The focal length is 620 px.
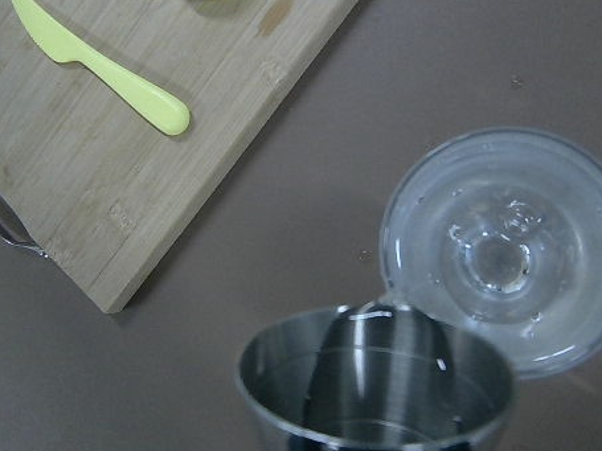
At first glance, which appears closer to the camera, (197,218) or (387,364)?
(387,364)

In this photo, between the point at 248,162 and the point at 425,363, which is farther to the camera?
the point at 248,162

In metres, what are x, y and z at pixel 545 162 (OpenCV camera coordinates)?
(0.064, -0.017, 0.160)

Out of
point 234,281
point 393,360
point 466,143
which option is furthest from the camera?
point 234,281

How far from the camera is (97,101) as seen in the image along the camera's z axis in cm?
40.5

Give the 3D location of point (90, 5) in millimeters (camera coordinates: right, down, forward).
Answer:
(-141, -148, 411)

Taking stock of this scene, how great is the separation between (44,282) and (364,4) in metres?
0.282

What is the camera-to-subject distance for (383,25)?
1.205 ft

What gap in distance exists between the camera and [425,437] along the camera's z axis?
0.572ft

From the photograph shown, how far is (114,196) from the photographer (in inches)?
15.62

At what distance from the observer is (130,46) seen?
0.400 meters

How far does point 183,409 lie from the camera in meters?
0.390

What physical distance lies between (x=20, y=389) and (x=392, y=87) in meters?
0.321

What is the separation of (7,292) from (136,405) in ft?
0.415

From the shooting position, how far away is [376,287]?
0.359 meters

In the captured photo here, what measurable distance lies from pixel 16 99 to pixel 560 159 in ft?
1.250

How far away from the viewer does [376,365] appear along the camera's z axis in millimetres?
182

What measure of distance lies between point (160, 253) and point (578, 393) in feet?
0.838

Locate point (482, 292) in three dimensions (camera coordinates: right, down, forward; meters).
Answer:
(0.053, 0.020, 0.181)

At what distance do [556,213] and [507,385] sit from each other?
0.049 meters

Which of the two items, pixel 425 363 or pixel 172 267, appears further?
pixel 172 267

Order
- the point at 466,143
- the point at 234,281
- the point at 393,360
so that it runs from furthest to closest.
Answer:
1. the point at 234,281
2. the point at 393,360
3. the point at 466,143

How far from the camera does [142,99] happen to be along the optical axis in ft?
1.270
